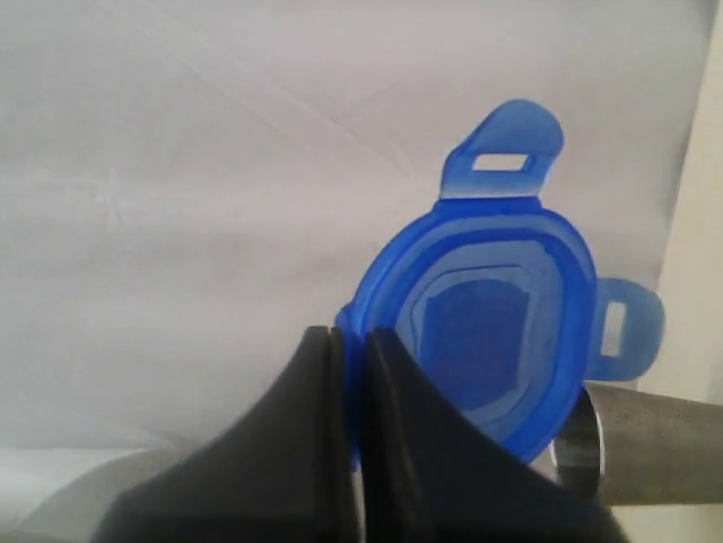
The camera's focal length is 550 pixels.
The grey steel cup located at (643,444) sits 0.342 metres from the camera.
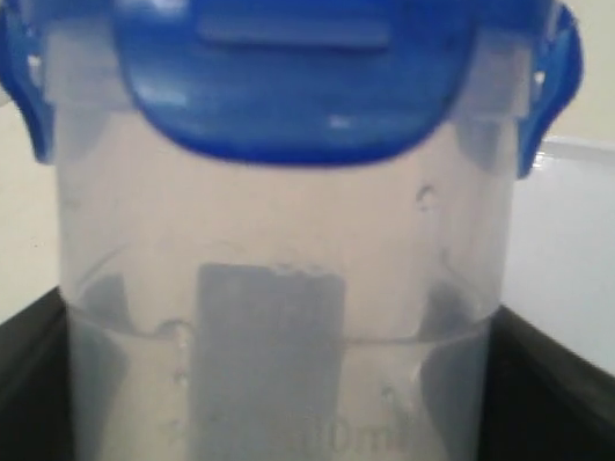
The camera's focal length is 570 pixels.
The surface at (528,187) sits 0.306 metres from the camera.
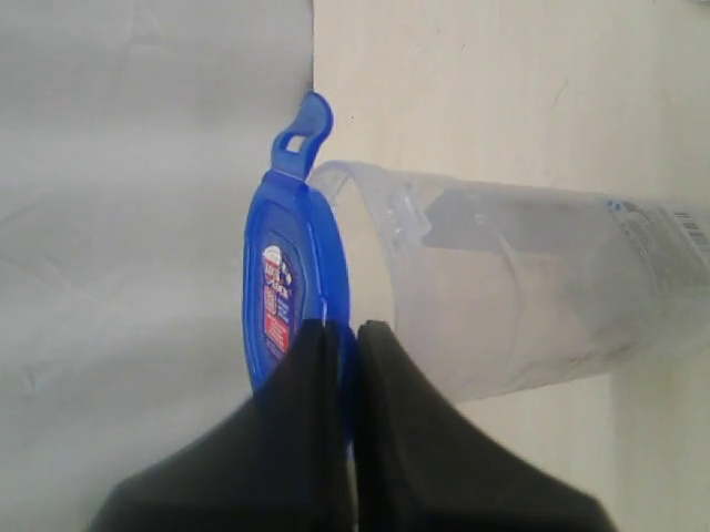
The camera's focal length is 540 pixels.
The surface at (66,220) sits 0.493 metres from the camera.
